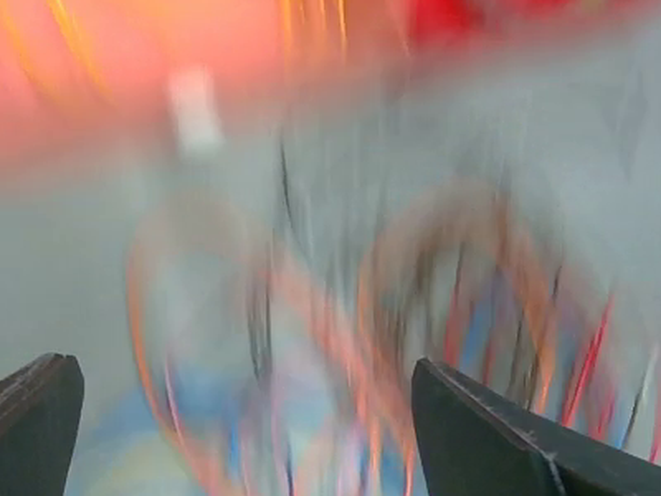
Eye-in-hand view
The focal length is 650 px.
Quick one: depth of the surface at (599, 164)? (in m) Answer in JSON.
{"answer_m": 0.374}
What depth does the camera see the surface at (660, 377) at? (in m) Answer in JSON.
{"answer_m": 0.364}
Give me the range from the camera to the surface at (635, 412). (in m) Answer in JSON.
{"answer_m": 0.356}
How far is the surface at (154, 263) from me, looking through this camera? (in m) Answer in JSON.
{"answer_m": 0.289}
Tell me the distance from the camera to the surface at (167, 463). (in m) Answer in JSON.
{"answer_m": 0.275}
